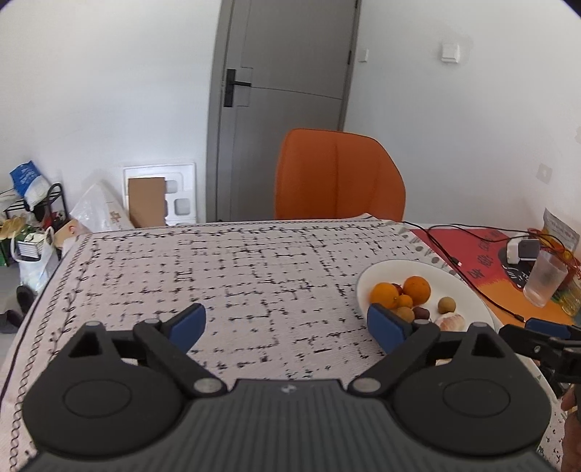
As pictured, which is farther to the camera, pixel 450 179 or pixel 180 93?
pixel 180 93

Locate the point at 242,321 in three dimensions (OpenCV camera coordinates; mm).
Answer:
(-52, 87, 292)

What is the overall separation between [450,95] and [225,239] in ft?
3.412

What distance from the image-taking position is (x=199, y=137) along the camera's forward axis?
1439 millimetres

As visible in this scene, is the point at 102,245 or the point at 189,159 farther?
the point at 189,159

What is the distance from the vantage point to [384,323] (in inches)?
4.56

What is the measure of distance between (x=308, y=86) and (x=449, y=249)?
1380 millimetres

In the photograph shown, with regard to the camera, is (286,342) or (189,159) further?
(189,159)

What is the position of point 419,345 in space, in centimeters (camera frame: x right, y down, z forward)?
(4.3, 3.3, 7.7)

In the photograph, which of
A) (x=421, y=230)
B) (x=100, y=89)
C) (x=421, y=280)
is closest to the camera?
(x=421, y=280)

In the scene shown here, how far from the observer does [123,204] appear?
143.5 centimetres

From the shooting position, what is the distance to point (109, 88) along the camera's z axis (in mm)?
1104

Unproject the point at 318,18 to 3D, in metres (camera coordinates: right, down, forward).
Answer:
(0.184, -1.385, 1.238)

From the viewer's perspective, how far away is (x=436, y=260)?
447mm

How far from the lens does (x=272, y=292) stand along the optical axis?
1.123ft

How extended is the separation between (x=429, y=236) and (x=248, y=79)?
1339mm

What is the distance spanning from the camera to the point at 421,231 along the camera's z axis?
1.894 ft

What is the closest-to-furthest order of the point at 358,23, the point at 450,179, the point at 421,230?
1. the point at 421,230
2. the point at 450,179
3. the point at 358,23

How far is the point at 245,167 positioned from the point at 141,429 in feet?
5.464

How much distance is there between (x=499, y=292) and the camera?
0.404 m

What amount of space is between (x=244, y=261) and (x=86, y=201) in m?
1.387

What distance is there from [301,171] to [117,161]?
1257mm

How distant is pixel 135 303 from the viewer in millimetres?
287
